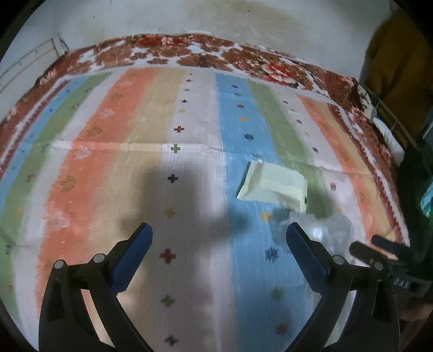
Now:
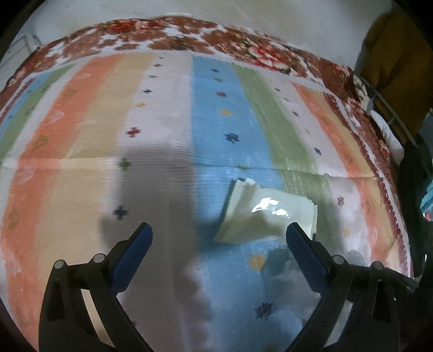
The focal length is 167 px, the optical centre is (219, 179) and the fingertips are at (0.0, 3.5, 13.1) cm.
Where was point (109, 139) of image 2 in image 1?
[161, 132]
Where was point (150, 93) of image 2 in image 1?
[187, 102]
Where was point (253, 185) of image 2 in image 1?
[262, 161]
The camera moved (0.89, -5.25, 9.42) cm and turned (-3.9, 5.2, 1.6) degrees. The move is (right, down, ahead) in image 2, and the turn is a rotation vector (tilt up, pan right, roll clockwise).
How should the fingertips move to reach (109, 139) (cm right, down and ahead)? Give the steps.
In image 1: (161, 132)
Lens distortion: too large to triangulate
Depth by eye ~ 18.7 cm
Right of the camera ~ -15.0 cm
Down from the camera ~ -5.5 cm
From the fingertips = (right, down, depth) - fingertips = (-15.0, -5.5, 18.7) - (0.0, 3.5, 13.1) = (-15.0, -9.0, 5.6) cm
Between the fingers? no
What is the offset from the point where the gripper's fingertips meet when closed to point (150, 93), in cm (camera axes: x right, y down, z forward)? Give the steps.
In image 1: (187, 102)
Lens distortion: too large to triangulate
Depth by eye ~ 25.3 cm
Right of the camera ~ -12.3 cm
Down from the camera ~ -15.4 cm
From the fingertips = (right, down, depth) - fingertips = (-12.3, -15.4, 25.3) - (0.0, 3.5, 13.1) = (-12.3, -18.9, 12.2) cm
Between the fingers? no
